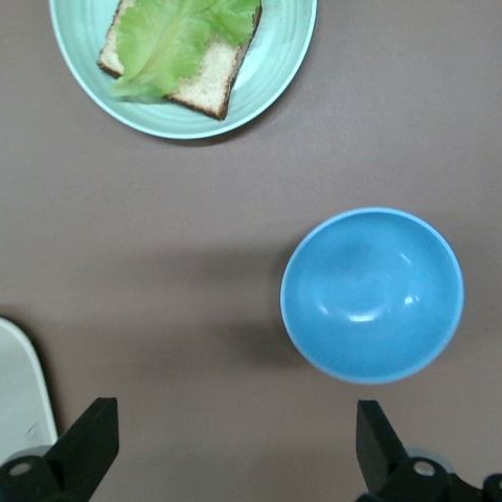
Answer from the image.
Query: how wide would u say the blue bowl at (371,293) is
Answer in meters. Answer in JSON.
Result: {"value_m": 0.134}
